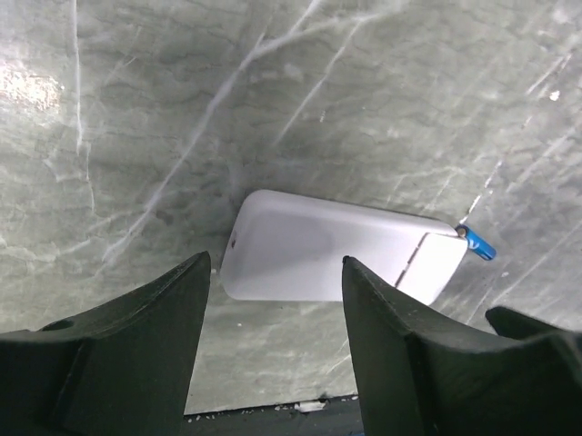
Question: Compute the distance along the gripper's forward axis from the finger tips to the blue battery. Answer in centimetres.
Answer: 5.4

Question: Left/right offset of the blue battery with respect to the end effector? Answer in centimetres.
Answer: right: 12.8

